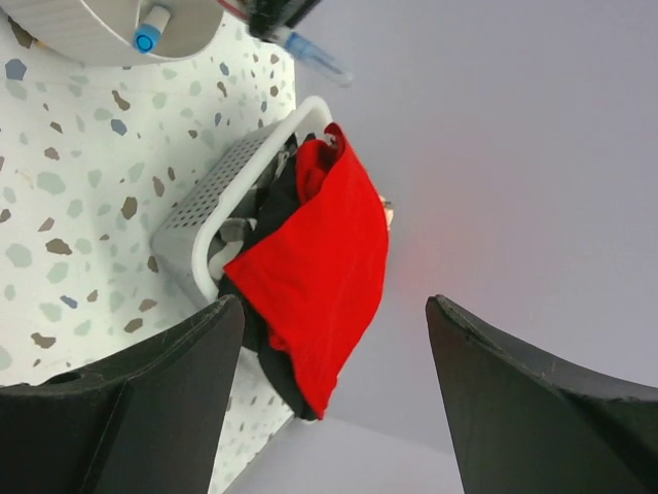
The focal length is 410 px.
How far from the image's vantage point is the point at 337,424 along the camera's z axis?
0.77 m

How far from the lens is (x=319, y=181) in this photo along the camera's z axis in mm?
368

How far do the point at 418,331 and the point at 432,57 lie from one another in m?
0.40

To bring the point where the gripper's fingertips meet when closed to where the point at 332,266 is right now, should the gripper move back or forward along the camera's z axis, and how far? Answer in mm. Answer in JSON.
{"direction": "forward", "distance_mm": 247}

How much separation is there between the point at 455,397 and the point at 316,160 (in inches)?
12.31

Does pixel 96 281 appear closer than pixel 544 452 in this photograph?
No

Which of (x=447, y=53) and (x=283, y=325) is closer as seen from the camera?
(x=283, y=325)

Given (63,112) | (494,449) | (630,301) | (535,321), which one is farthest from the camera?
(535,321)

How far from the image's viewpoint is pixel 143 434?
0.241ft

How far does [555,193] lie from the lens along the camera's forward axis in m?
0.51

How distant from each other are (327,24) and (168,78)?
287mm

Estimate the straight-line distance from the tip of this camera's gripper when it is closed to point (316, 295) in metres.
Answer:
0.22

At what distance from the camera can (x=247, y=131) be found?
506mm

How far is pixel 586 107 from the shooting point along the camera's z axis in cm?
46.9

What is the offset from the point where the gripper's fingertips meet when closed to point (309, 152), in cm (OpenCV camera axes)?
(-2.5, -11.5, 24.1)

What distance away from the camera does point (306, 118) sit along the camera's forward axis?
45.7 cm

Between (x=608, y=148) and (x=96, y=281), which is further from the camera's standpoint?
(x=608, y=148)

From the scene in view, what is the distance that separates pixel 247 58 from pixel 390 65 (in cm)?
19.5

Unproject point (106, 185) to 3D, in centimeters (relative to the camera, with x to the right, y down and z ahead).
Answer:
(-19.9, -5.8, 34.6)

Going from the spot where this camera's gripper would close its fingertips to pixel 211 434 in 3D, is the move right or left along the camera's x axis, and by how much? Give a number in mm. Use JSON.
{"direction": "left", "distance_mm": 33}

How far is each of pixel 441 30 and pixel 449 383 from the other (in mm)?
520

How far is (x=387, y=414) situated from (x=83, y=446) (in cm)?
72.6

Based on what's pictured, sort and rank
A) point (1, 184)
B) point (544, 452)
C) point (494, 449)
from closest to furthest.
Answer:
point (544, 452) → point (494, 449) → point (1, 184)

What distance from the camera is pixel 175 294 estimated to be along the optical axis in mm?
430

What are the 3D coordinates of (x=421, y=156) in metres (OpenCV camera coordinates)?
(0.119, -0.136, 0.571)

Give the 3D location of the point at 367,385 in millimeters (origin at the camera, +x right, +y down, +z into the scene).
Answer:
(55, 237, 725)

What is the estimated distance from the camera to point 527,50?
0.48 metres
